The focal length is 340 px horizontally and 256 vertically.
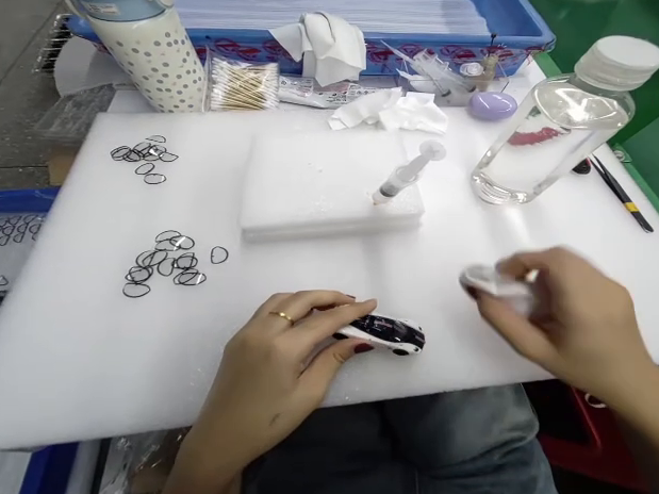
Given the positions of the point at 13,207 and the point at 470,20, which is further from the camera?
the point at 13,207

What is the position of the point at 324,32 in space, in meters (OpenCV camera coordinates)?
(-0.006, -0.303, 0.330)

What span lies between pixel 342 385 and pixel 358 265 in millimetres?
115

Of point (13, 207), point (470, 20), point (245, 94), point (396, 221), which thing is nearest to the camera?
point (396, 221)

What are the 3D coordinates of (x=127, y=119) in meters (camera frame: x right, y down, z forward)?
(-0.219, -0.187, 0.381)

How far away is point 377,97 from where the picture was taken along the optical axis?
1.153ft

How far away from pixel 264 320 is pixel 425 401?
0.24 metres

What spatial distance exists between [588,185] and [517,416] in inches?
13.20

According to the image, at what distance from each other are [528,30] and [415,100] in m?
0.23

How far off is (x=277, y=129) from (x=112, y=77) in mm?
258

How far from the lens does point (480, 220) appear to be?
12.17 inches

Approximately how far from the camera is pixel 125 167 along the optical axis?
13.68 inches

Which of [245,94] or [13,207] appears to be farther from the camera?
[13,207]

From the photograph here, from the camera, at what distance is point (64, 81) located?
46.0cm

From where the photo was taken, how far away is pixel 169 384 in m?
0.27

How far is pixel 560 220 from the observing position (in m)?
0.31

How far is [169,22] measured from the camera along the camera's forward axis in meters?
0.30

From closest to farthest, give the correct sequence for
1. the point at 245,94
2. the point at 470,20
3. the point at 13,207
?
the point at 245,94, the point at 470,20, the point at 13,207

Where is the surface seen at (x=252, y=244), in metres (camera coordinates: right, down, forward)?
(-0.064, -0.004, 0.303)

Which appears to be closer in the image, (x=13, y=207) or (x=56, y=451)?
(x=56, y=451)

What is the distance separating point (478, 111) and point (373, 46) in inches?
6.37

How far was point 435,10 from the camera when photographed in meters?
0.48

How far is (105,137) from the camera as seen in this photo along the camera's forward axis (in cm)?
36.6
